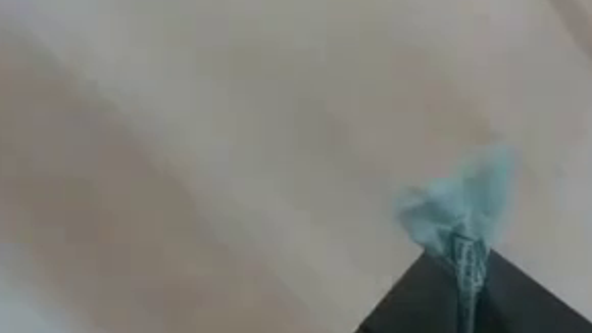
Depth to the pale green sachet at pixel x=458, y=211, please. 5.2 in
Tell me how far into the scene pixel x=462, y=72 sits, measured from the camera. 4.9 in
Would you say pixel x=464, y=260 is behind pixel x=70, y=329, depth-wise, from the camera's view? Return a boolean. false
